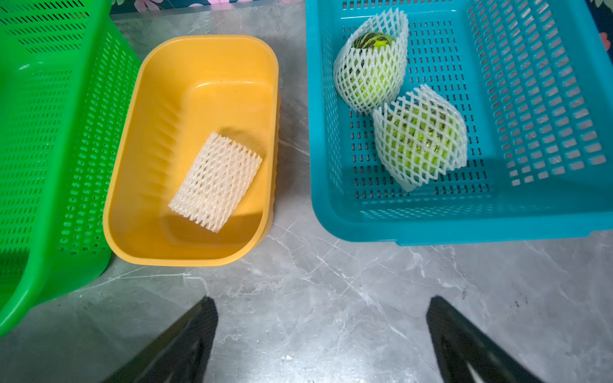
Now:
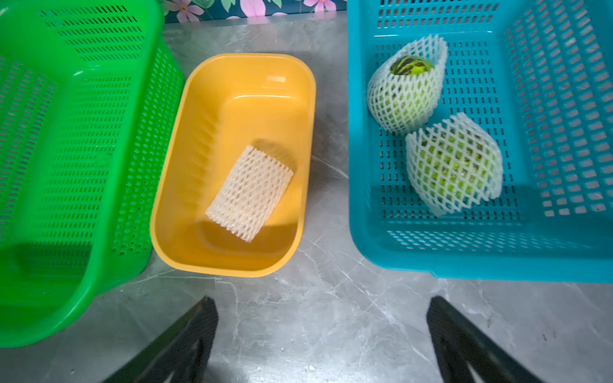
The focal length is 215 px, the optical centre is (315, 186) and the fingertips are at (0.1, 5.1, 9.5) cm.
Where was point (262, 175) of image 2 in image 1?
[227, 162]
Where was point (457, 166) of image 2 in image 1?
[422, 136]
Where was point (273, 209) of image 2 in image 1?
[241, 197]
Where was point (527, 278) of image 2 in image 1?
[490, 238]
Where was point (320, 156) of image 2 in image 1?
[289, 141]
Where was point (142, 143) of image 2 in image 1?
[92, 134]
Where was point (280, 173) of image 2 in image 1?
[247, 159]
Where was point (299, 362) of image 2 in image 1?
[275, 352]
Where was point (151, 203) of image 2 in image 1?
[105, 198]
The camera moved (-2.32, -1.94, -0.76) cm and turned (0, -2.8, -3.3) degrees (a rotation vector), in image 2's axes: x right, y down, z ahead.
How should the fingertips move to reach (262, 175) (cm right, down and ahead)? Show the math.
In image 1: (227, 162)
Lens distortion: small
Corrected for the turn = (227, 162) rotated by (0, 2.8, 3.3) degrees = (241, 158)
Shift in x = 241 − 262 = -21 px
Pixels from centre = 241 − 315 = -74 px
Depth = (focal length × move right − pixels from centre × move ahead) / shift = (215 × (-2.32) − (-74) × (-0.76)) / (-21) = (-498.8 − 56.24) / (-21) = -555.04 / (-21) = 26.4 cm
Right of the camera = (x − centre x) × depth / focal length = (262 − 315) × 26.4 / 215 = -6.5 cm
Down from the camera = (y − centre y) × depth / focal length = (175 − 186) × 26.4 / 215 = -1.4 cm
From the fingertips = (right, down, depth) − fingertips = (-6.5, -1.4, 26.4) − (0.1, 5.1, 9.5) = (-6.6, -6.5, 16.9) cm
Between the fingers? no
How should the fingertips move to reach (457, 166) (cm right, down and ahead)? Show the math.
In image 1: (422, 136)
Lens distortion: small, but non-square pixels can throw off triangulation
Depth ≈ 20.6 cm
Right of the camera ≈ 13.5 cm
Down from the camera ≈ -1.8 cm
From the fingertips = (right, down, depth) − fingertips = (13.5, -1.8, 20.6) − (0.1, 5.1, 9.5) = (13.4, -6.9, 11.1) cm
Between the fingers? no
